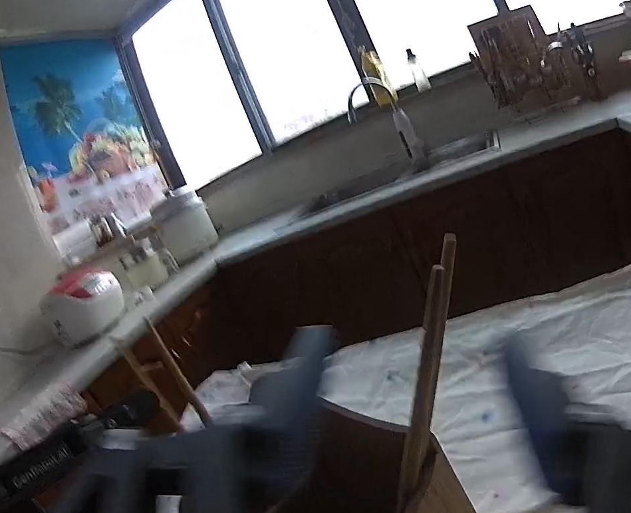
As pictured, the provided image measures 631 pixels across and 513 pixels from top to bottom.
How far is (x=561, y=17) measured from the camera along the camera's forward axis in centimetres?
128.6

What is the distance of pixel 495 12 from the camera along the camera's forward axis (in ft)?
4.62

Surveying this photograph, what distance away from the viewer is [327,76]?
1.82 metres

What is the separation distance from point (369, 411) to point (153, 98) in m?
2.39

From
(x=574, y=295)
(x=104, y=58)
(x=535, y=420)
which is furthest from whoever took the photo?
(x=104, y=58)

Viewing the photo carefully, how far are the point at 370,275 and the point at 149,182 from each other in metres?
1.53

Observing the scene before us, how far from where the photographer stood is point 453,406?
36.1 cm

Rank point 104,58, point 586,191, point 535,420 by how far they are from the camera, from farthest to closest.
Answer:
1. point 104,58
2. point 586,191
3. point 535,420

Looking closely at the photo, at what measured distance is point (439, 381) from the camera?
40.2 centimetres

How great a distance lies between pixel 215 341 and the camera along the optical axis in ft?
4.64

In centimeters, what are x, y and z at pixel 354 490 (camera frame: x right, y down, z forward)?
(1.4, 12.4, 19.3)

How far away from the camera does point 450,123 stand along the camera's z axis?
1.52 m

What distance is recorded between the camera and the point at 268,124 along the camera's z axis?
2.05 m

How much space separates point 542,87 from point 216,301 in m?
1.40

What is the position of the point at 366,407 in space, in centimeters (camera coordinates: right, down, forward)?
(5.0, 16.5, 42.5)

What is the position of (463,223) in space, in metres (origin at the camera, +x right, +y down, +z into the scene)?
(0.423, -0.094, 1.118)

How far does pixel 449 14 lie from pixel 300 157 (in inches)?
37.33

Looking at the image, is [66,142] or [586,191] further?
[66,142]

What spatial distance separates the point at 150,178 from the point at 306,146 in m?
1.00

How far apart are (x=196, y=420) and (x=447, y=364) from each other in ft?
1.27

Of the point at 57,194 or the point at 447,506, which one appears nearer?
the point at 447,506

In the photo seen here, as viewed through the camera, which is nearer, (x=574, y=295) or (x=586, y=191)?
(x=574, y=295)

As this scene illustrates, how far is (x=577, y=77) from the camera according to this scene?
43.64 inches
